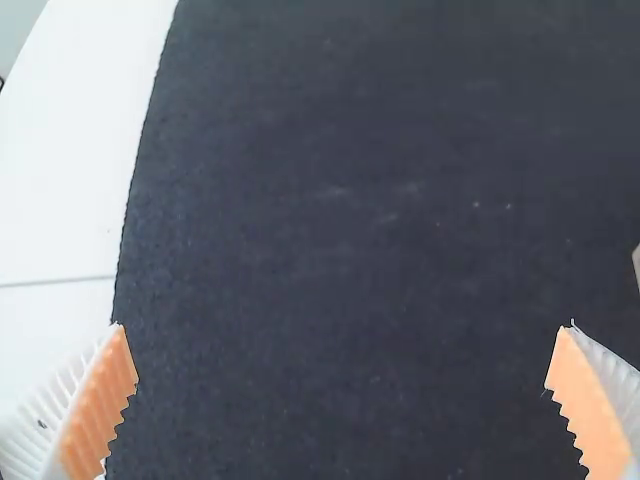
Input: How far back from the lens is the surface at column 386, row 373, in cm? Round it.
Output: 36 cm.
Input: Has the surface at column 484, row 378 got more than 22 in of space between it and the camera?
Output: Nope.
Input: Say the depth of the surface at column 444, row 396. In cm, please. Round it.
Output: 35 cm.
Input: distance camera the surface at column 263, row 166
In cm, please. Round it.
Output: 45 cm.
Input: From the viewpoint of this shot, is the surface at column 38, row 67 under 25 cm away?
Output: Nope.
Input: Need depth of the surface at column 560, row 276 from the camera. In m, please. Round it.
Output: 0.39 m.
